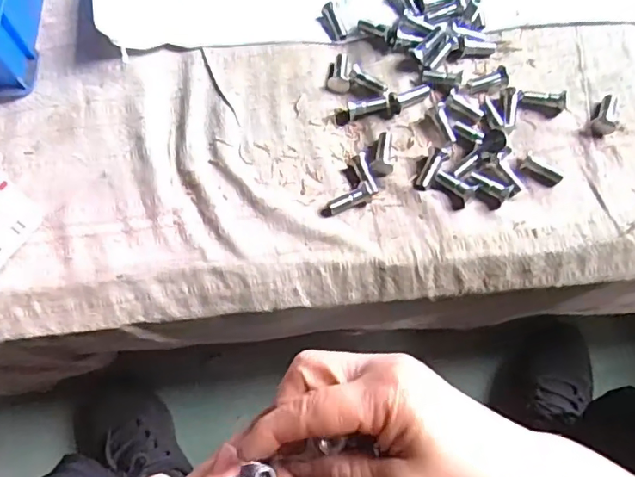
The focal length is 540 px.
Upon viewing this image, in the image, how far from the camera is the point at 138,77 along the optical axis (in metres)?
0.487

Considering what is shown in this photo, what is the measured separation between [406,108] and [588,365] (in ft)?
1.408

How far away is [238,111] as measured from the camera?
0.483m

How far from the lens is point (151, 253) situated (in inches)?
17.12

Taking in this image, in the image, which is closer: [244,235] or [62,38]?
[244,235]

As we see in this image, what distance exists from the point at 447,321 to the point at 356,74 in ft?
0.955

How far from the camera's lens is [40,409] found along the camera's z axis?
69.8cm

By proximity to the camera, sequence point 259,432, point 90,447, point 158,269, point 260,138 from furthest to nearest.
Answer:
point 90,447, point 260,138, point 158,269, point 259,432

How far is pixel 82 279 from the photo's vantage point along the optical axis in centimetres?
42.2

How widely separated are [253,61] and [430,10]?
0.173 m

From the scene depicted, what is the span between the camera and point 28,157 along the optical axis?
0.466 metres

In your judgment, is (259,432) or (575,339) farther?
(575,339)

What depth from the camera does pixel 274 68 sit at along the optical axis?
0.501m

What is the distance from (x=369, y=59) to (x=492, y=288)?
0.773ft

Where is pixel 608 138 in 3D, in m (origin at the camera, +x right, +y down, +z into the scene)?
(0.253, -0.087, 0.472)

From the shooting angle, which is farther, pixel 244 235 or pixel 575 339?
pixel 575 339

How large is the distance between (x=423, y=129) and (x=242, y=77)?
17.2 centimetres

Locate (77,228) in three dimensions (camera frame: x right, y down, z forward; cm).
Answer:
(-19.6, -0.8, 44.1)

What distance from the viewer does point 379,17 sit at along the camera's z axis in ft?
1.701

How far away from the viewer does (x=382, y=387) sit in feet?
0.736

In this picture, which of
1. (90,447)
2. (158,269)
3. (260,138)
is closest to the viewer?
(158,269)

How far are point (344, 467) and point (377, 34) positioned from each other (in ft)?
1.302

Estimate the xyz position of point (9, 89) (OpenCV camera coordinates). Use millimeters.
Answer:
(-280, -136, 489)
